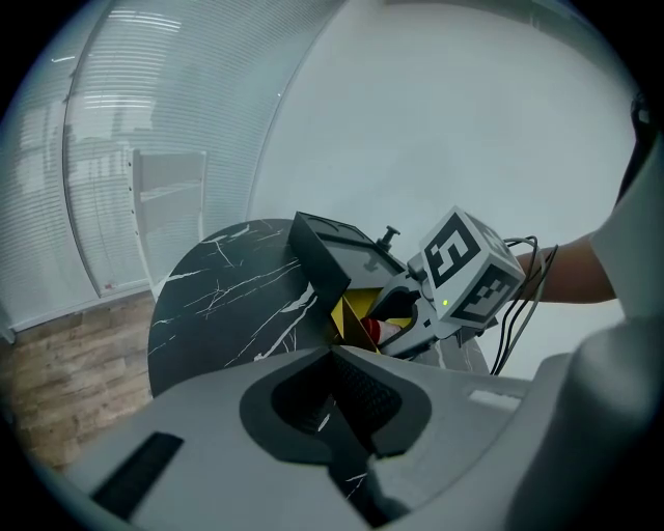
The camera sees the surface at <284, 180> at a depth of 999 millimetres.
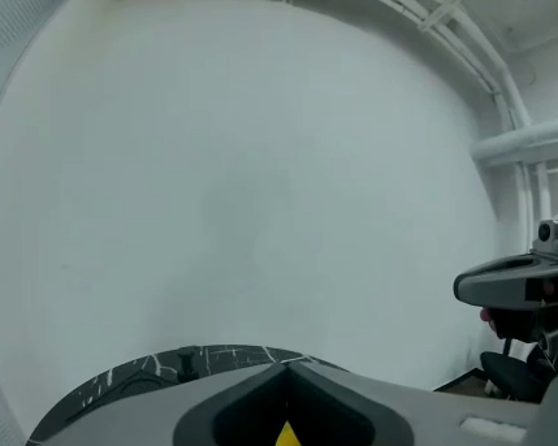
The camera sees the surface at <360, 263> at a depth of 833 millimetres.
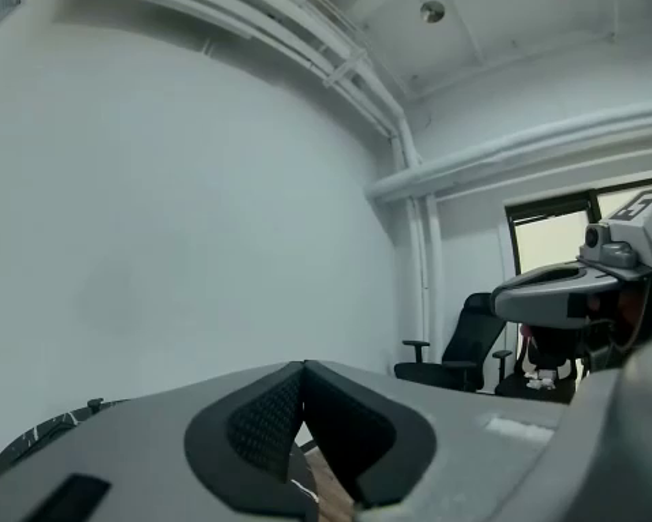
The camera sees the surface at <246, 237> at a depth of 1013 millimetres.
